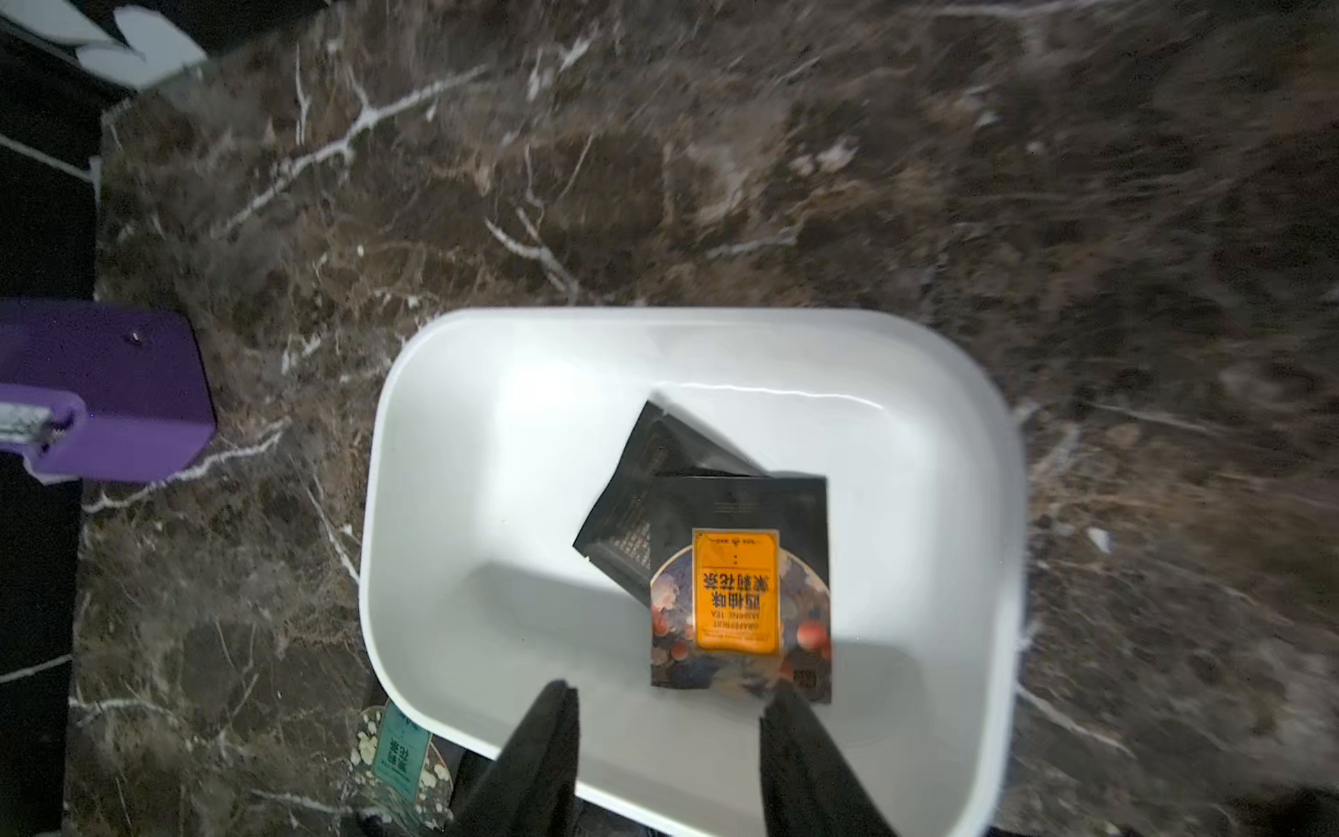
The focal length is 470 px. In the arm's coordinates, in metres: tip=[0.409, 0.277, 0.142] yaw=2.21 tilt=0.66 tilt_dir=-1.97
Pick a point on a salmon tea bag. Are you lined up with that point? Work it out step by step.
Salmon tea bag: at (741, 600)
Spot straight below the gripper: (759, 582)
Error right in the picture ≈ -0.008 m
Error up in the picture ≈ -0.007 m
Picture right, in the arm's axes = (cos(yaw), sin(yaw)) = (cos(2.21), sin(2.21)) = (-0.597, 0.803)
Picture up, in the arm's axes = (-sin(yaw), cos(yaw)) = (-0.803, -0.597)
Move = error right × picture right + error up × picture up = -0.008 × (-0.597, 0.803) + (-0.007) × (-0.803, -0.597) = (0.010, -0.002) m
Goal = tip + move = (0.409, 0.277) + (0.010, -0.002) = (0.419, 0.275) m
Length of the move = √(0.010² + (-0.002)²) = 0.010 m
Lined up (within 0.02 m)? 0.010 < 0.02, so yes
